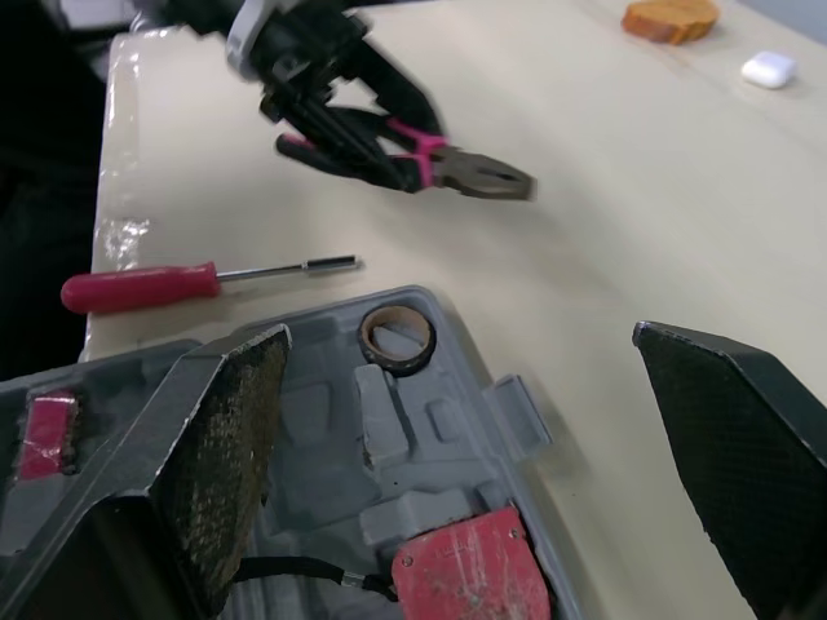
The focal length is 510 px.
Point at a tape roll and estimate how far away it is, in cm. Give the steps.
Pixel: (389, 315)
Opposite edges: (362, 321), (431, 356)
Apparent size = √((431 - 362)² + (356 - 321)²) = 77 px
Real size ≈ 4.3 cm
Distance from the camera = focal length × real size / apparent size = 510 × 4.3 / 77 = 28.5 cm
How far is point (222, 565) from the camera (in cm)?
6.7
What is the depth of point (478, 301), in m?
0.312
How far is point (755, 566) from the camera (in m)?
0.067
